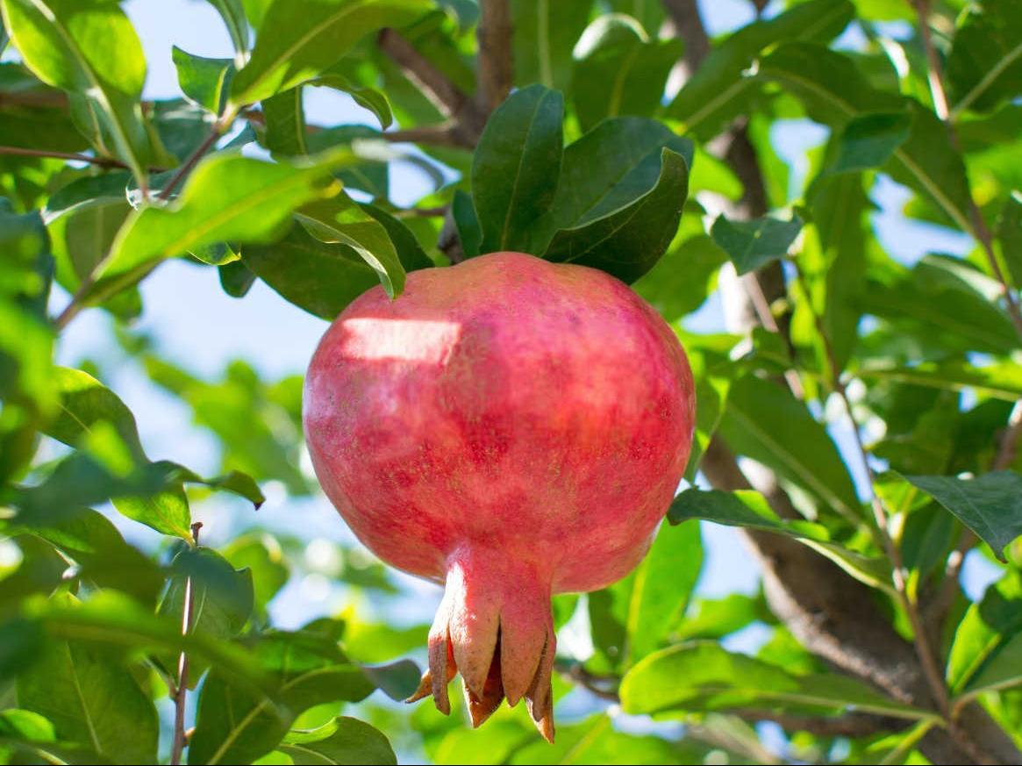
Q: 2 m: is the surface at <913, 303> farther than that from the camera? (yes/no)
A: no
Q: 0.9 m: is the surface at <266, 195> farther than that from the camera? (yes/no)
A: no
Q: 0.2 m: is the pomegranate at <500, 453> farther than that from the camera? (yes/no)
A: yes
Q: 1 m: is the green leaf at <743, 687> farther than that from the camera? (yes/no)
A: no
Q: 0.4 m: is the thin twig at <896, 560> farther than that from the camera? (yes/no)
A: yes
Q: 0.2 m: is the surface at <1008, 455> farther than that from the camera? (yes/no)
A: yes
